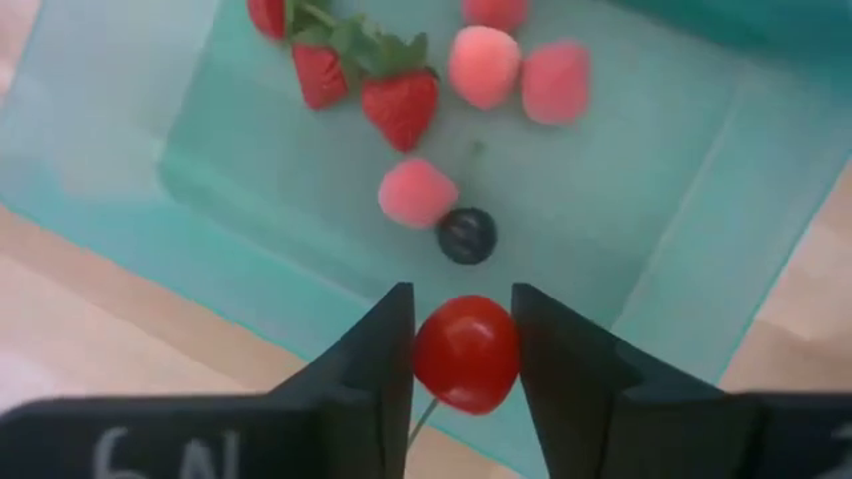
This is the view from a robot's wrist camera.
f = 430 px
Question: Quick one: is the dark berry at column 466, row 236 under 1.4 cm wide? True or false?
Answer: false

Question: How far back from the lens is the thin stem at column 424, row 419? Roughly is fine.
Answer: ~21 cm

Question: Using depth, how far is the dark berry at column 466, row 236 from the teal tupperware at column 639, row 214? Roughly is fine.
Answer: ~8 cm

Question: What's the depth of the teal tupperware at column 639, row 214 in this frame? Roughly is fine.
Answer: ~19 cm

